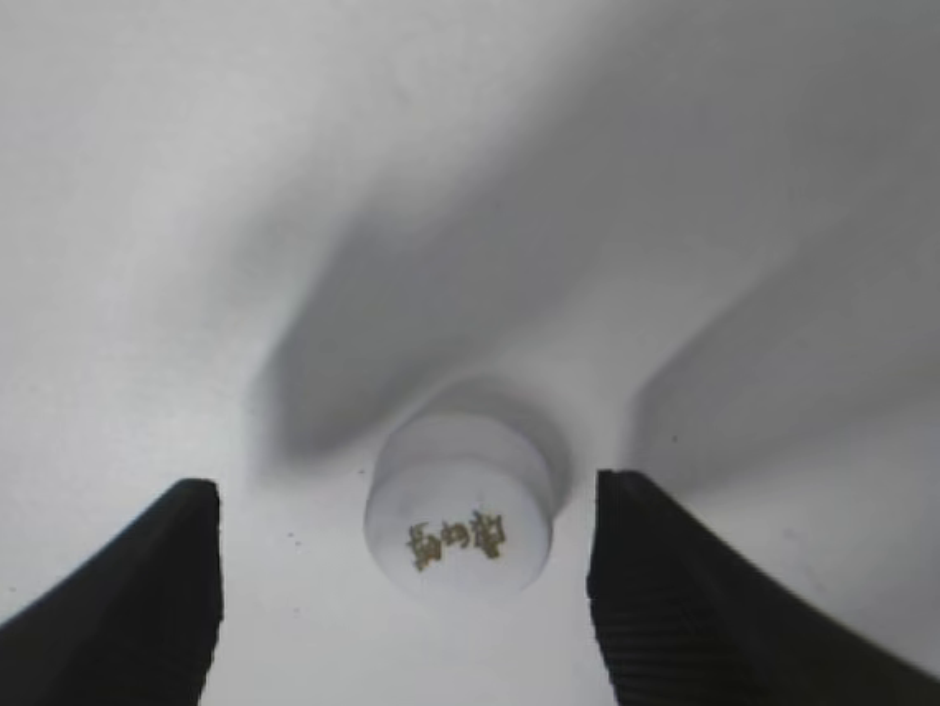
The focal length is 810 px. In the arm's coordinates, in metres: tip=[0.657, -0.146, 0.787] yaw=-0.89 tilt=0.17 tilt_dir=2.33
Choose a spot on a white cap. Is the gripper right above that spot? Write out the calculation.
White cap: at (460, 531)
Spot straight below the gripper: (408, 536)
Offset right in the image ≈ 0.009 m
Offset up in the image ≈ 0.009 m
Image right, in the arm's axes = (cos(yaw), sin(yaw)) = (cos(-0.89), sin(-0.89)) = (0.629, -0.777)
Image up, in the arm's axes = (-sin(yaw), cos(yaw)) = (0.777, 0.629)
Move = offset right × image right + offset up × image up = 0.009 × (0.629, -0.777) + 0.009 × (0.777, 0.629) = (0.013, -0.001) m
Target = tip + move = (0.657, -0.146) + (0.013, -0.001) = (0.670, -0.147) m
Distance to move = √(0.013² + (-0.001)²) = 0.013 m
Lined up (within 0.02 m)? 0.013 < 0.02, so yes
